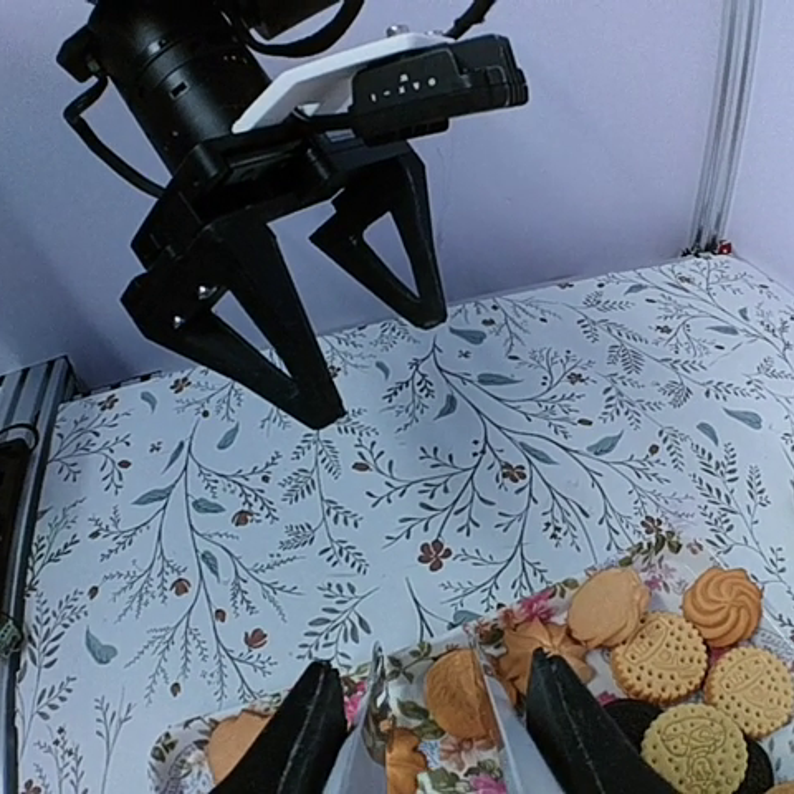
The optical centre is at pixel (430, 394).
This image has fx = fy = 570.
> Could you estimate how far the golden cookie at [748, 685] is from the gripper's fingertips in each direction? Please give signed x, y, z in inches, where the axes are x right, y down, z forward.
(5.7, 3.2, 4.5)
